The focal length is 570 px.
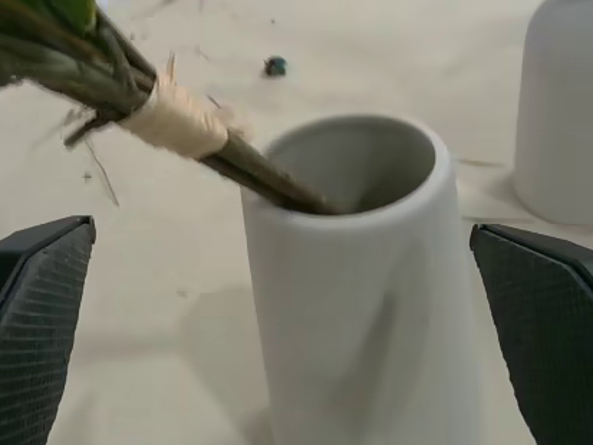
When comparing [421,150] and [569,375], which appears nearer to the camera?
[569,375]

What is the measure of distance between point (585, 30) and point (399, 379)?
174 millimetres

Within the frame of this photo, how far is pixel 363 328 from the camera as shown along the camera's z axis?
15.4 cm

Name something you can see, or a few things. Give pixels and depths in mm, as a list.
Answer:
- tied stems (174,121): 115 mm

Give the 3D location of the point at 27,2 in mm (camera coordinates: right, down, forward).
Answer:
(-47, -39, 94)

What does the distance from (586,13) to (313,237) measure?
0.178 m

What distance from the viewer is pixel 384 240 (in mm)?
142

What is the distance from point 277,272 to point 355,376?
0.123 ft

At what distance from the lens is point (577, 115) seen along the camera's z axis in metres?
0.261

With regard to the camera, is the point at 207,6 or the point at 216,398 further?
the point at 207,6

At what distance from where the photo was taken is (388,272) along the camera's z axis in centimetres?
14.7

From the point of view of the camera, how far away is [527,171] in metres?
0.298

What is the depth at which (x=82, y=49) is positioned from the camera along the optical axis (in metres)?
0.101

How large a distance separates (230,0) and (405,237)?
1.989 ft

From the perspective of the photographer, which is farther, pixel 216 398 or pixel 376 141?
pixel 216 398

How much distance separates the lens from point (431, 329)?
0.161m

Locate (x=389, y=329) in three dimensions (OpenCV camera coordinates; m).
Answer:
(0.025, 0.029, 0.156)

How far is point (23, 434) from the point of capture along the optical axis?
69 mm
